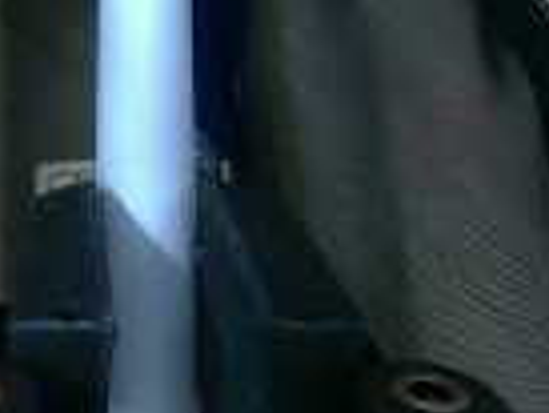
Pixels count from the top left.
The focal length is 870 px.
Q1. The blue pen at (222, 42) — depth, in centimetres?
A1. ~16.8 centimetres.

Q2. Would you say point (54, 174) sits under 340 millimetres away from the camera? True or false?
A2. True.

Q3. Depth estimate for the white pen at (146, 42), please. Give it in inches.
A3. ~4.4 inches.

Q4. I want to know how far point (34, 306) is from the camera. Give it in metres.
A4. ~0.077 metres.

